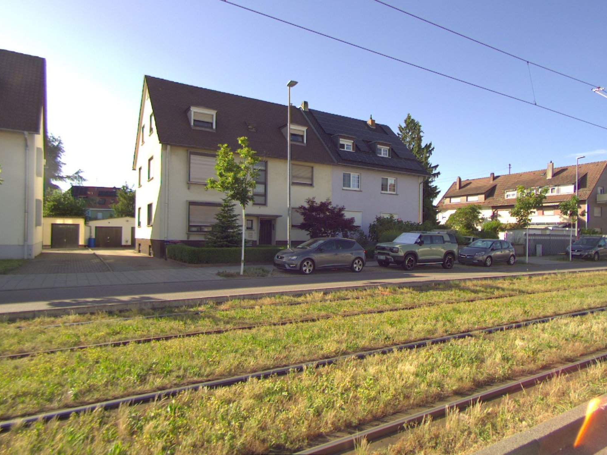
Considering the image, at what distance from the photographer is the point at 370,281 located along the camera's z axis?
38.6 feet

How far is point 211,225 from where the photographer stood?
74.6ft

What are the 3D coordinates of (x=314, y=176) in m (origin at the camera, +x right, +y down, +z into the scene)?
(0.78, -3.53, 27.06)

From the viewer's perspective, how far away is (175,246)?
17.5 m

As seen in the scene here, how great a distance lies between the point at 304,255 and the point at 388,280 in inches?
195

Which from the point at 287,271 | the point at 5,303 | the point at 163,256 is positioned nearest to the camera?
the point at 5,303

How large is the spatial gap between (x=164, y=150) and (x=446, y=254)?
54.0 feet

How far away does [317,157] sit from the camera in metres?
26.4

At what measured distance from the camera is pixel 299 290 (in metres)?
9.37

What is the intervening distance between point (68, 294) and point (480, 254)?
2010 cm

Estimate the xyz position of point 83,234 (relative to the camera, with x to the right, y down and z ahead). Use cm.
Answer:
(-2138, 70, 3534)

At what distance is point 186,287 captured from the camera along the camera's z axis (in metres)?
10.1

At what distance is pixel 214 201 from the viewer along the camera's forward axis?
2004 cm

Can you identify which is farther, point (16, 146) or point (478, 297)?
point (16, 146)

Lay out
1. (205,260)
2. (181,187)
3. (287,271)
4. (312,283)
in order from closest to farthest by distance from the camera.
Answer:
(312,283), (287,271), (205,260), (181,187)

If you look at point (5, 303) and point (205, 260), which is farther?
point (205, 260)

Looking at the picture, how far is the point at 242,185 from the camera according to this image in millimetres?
13444

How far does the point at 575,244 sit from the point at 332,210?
1913 cm

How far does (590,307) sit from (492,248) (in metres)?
14.6

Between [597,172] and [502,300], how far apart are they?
57647 mm

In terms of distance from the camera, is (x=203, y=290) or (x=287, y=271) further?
(x=287, y=271)

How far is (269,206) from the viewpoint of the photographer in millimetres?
24991

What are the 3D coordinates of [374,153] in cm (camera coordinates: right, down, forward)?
(571, -573, 3044)
